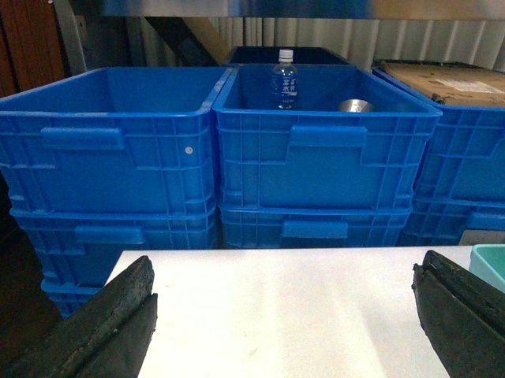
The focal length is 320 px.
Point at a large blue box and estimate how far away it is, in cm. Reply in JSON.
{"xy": [80, 247], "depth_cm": 51.7}
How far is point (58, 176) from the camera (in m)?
0.449
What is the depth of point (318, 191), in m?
0.491
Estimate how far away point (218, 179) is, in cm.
51.8
